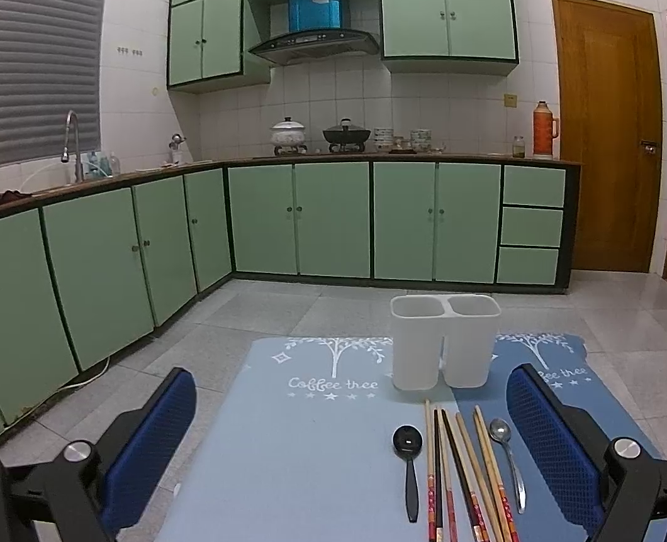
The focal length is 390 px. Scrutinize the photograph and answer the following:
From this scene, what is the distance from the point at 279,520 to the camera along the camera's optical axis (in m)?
0.327

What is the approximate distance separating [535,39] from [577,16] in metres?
0.419

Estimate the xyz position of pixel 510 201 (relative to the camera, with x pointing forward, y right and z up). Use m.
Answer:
(1.950, 0.977, 0.380)

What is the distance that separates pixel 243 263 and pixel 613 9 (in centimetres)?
329.0

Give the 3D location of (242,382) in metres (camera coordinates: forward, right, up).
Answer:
(0.568, -0.141, -0.172)

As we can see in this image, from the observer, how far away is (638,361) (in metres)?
1.286

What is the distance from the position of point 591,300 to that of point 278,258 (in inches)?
78.02

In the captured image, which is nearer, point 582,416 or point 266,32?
point 582,416

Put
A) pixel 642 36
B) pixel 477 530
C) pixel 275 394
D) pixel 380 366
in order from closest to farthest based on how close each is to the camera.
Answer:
pixel 477 530 < pixel 275 394 < pixel 380 366 < pixel 642 36

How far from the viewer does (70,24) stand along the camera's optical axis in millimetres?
1447

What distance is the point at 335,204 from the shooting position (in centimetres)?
223.9

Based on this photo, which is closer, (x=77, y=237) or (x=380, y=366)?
(x=380, y=366)

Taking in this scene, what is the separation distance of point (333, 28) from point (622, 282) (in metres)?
2.543

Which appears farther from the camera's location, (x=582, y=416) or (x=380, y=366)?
(x=380, y=366)

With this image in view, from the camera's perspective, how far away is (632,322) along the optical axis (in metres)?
1.616

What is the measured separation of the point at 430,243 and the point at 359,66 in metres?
1.355

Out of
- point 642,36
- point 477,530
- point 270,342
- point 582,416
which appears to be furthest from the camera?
point 642,36

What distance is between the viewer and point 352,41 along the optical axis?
6.546 feet

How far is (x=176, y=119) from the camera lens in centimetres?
257.6

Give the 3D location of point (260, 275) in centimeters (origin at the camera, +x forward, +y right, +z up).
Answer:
(253.1, -48.2, -2.9)

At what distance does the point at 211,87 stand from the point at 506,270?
239.3 centimetres

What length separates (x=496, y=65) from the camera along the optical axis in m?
1.915

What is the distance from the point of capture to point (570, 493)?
0.221 ft
